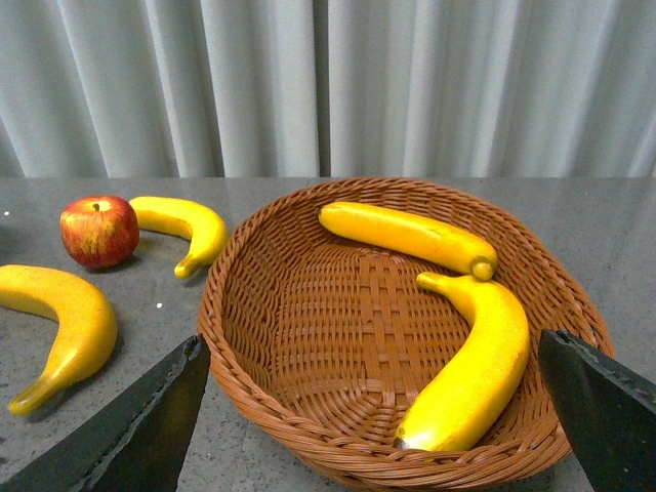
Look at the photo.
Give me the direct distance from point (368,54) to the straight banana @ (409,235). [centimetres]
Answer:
33.5
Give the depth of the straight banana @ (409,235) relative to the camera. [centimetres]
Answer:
38.4
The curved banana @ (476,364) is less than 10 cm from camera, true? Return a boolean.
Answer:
False
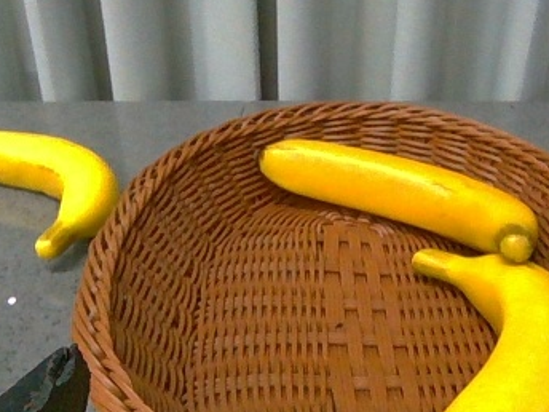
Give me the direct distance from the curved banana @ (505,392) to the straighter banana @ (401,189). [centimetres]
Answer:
16.6
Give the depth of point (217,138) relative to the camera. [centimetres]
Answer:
41.0
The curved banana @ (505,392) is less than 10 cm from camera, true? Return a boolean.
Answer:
False
